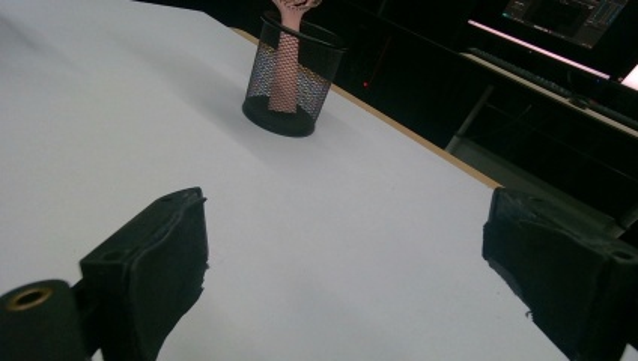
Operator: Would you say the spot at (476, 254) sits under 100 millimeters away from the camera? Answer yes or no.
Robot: No.
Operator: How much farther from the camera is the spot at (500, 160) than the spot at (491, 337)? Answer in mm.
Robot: 1393
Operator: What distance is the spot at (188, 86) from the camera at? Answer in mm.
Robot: 351
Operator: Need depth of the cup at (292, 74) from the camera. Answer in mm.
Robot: 305
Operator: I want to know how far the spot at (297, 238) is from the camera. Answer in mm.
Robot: 221
